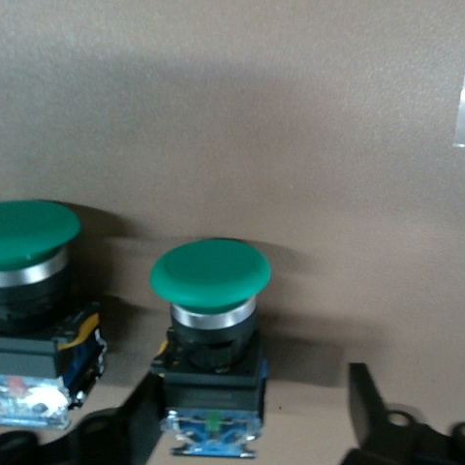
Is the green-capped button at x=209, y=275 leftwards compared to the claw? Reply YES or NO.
YES
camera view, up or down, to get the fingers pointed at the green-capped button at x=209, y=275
up
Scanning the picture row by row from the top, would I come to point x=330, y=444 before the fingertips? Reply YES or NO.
NO
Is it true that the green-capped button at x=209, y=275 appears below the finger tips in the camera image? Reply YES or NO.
NO
